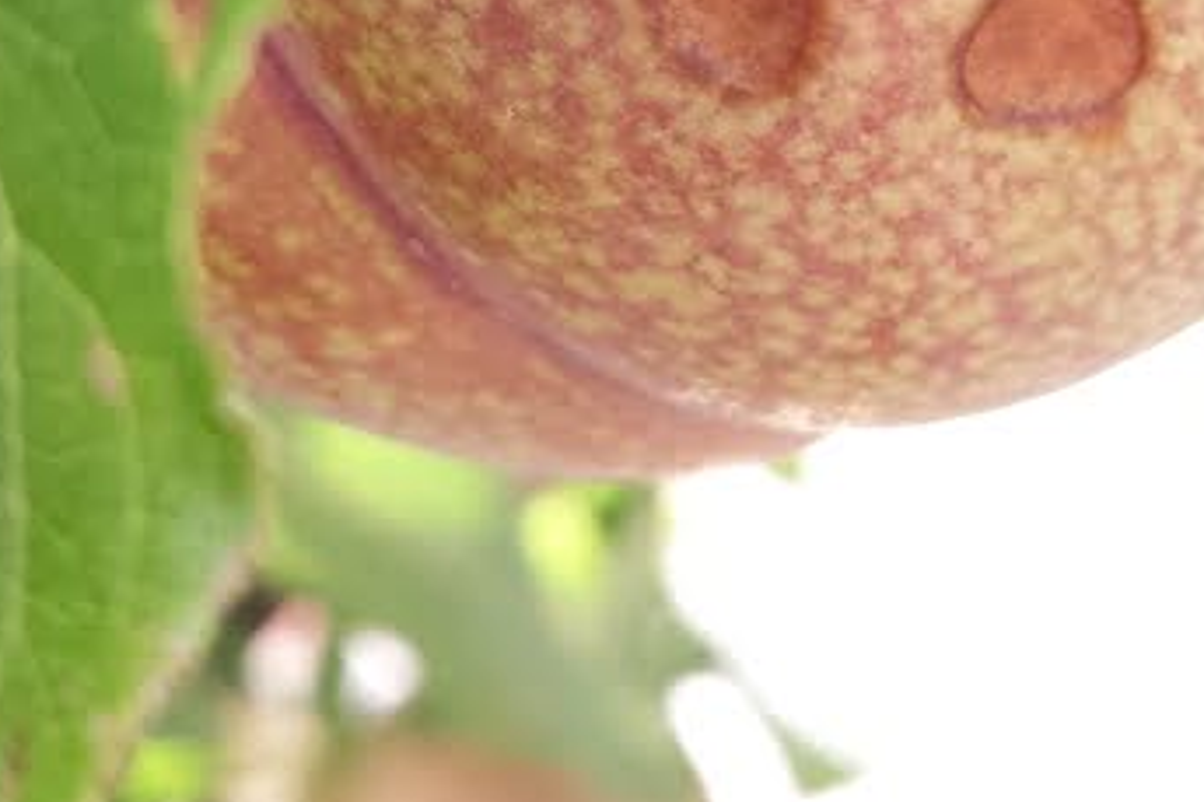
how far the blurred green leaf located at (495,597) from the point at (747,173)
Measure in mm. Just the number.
234

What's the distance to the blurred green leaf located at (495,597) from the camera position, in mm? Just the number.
489

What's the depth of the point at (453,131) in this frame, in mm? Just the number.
264

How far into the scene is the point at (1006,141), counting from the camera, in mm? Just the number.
262

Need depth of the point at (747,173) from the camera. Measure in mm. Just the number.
262

